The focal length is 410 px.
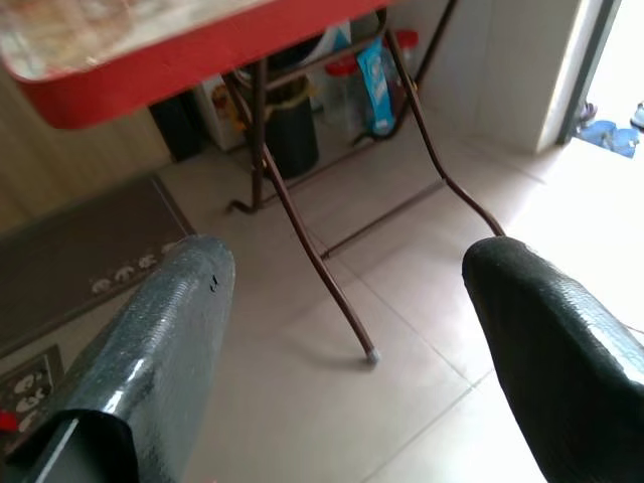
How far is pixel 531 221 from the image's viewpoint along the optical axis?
1.01m

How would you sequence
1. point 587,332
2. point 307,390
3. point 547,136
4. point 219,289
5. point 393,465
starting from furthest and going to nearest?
point 547,136 > point 307,390 > point 393,465 > point 219,289 > point 587,332

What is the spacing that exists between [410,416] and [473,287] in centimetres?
73.8

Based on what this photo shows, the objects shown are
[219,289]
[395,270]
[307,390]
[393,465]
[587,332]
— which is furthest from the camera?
[395,270]

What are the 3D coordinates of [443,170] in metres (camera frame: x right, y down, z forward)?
(0.263, -0.163, 0.907)

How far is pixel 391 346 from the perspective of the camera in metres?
0.85

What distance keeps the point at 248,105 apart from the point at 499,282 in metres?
0.74

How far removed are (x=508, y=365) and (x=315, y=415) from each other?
0.77 meters

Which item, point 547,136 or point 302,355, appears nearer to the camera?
point 302,355

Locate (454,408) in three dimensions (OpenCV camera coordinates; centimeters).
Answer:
(24.0, 30.0, 75.6)

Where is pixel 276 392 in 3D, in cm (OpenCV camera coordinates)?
(-9.4, 29.6, 82.4)

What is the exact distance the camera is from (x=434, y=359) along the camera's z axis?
0.82 meters

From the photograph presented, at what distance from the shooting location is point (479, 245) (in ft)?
0.32

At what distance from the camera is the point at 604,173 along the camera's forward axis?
109.5cm

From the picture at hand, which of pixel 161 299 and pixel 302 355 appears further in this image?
pixel 302 355

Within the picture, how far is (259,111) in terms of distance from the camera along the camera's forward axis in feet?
2.38

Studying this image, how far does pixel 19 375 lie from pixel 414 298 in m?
0.96

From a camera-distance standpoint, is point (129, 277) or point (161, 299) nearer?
point (161, 299)

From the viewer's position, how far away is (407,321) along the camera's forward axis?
88.0 cm

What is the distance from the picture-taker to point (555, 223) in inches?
39.08

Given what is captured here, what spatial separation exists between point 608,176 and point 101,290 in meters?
1.41

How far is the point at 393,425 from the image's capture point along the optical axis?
29.75 inches

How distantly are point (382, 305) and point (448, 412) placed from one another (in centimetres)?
25.2
